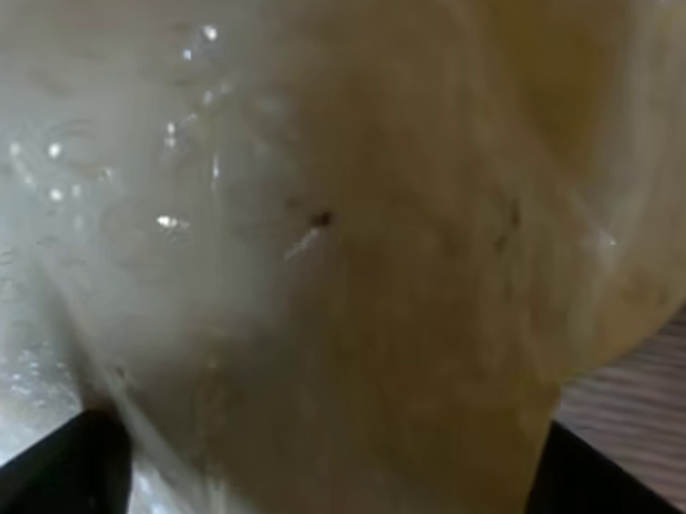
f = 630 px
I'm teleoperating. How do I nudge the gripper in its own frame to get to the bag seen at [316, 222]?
Right by 0.1 cm, up by 3.3 cm, forward by 1.0 cm.

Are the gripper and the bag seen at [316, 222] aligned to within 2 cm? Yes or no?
No.

